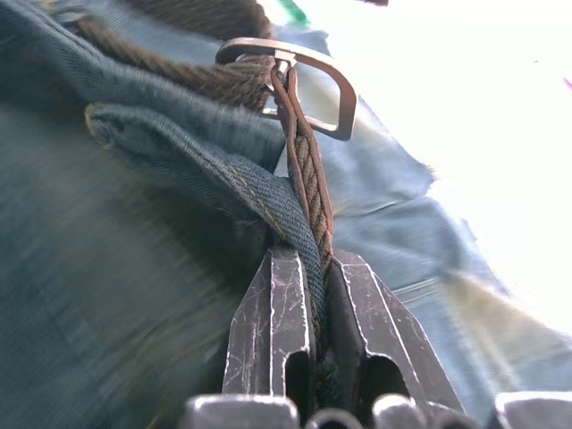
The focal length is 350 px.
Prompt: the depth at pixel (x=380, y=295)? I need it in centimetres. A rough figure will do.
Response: 7 centimetres

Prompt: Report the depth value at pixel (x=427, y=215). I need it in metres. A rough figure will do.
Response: 0.28 metres

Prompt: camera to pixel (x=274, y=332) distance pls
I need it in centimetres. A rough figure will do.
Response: 6 centimetres

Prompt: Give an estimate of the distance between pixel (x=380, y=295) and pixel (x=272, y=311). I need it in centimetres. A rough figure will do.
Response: 2 centimetres

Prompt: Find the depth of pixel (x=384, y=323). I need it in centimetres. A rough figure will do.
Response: 7 centimetres

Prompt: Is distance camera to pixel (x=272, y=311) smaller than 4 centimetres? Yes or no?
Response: no

